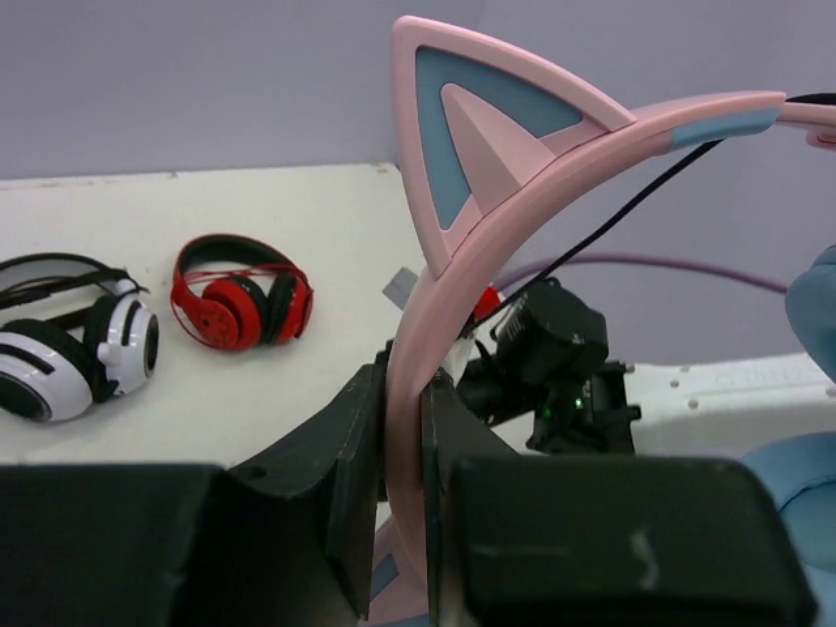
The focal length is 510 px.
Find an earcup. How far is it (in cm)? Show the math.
Location: (227, 293)
Edges: (217, 280), (254, 343)
Size in pixels = sqrt((254 - 217)^2 + (343 - 280)^2) = 73 px
True size ≈ 8.1 cm
Depth = focal length * true size / size in pixels = 510 * 8.1 / 73 = 56.6 cm
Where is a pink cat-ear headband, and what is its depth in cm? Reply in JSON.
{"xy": [506, 137], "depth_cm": 10.2}
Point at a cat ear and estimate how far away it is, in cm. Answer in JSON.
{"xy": [489, 111], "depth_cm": 10.1}
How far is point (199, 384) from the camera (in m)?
0.564
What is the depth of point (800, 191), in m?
0.637
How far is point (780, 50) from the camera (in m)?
0.620
